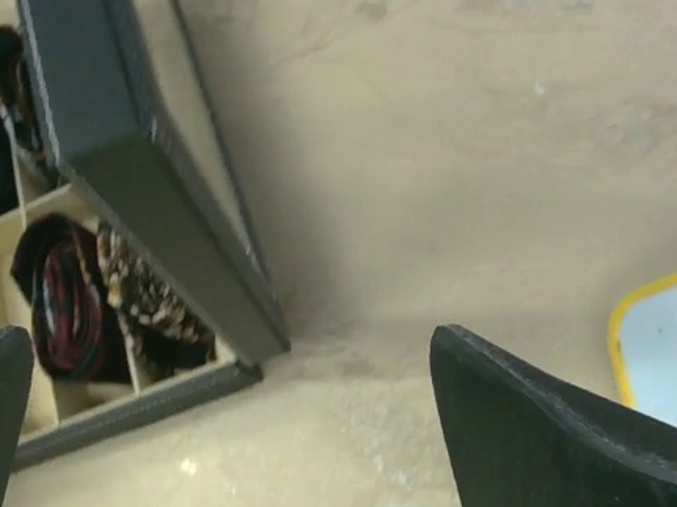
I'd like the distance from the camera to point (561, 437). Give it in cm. 9.5 cm, roughly.
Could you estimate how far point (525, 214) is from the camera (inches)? Close to 17.2 in.
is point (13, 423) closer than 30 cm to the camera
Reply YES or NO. YES
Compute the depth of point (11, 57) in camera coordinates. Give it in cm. Somewhere near 47.1 cm.
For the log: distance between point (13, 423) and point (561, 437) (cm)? approx 10.0 cm
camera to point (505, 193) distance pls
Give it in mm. 443 mm or so.
